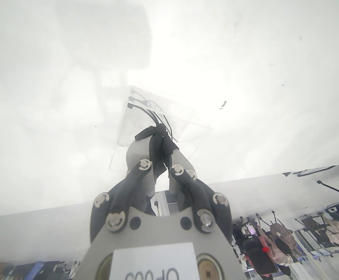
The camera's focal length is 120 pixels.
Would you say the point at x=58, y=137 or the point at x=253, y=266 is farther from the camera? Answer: point at x=253, y=266
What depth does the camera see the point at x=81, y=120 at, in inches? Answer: 5.7
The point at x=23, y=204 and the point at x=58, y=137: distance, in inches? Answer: 8.1
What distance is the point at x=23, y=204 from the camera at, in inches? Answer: 9.1
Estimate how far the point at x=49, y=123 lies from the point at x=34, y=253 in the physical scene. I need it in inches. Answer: 164.1
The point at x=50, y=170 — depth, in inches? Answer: 7.4
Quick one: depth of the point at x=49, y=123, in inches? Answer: 5.5
